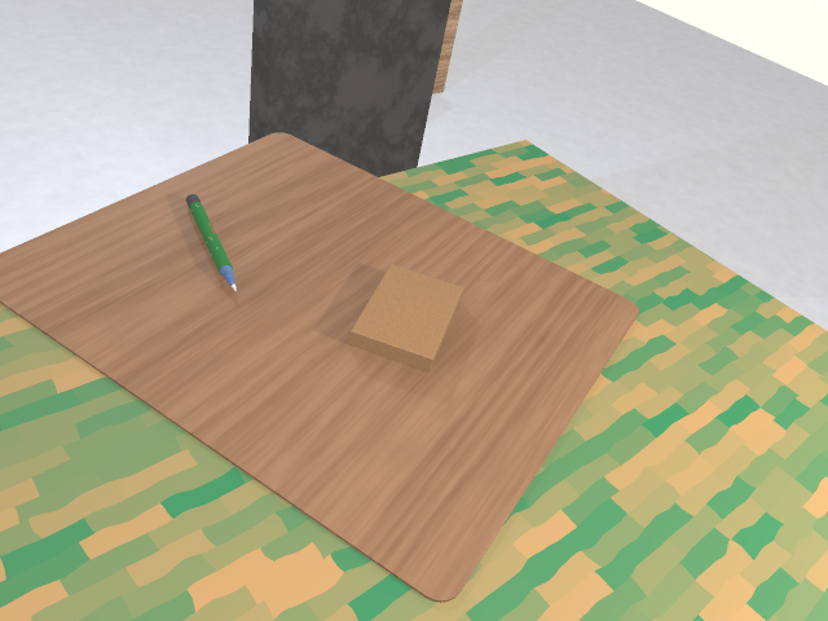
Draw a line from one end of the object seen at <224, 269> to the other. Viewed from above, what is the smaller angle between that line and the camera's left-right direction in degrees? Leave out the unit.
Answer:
63
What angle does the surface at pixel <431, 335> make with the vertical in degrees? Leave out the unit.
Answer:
90
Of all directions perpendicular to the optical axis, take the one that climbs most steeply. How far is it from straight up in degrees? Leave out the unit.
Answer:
39
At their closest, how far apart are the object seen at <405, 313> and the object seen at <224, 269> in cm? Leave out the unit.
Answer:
9.0
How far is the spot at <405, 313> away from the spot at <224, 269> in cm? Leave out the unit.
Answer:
13.7
